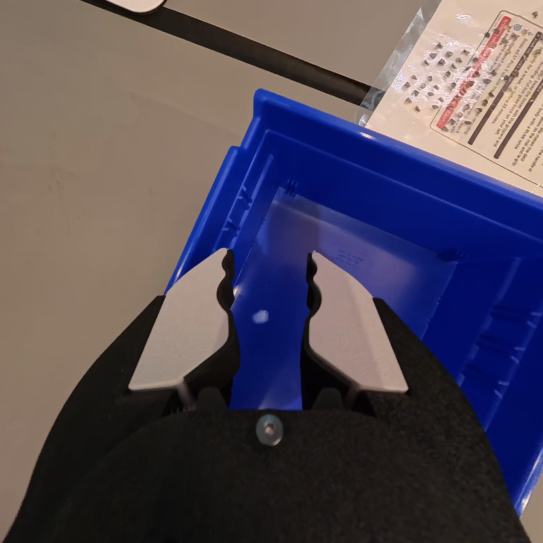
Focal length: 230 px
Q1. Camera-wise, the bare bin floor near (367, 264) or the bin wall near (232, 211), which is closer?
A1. bin wall

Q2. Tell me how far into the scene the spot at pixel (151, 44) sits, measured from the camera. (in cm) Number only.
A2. 23.7

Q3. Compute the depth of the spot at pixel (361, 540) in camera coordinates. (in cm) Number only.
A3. 3.6

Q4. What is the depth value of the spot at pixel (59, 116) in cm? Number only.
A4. 24.3

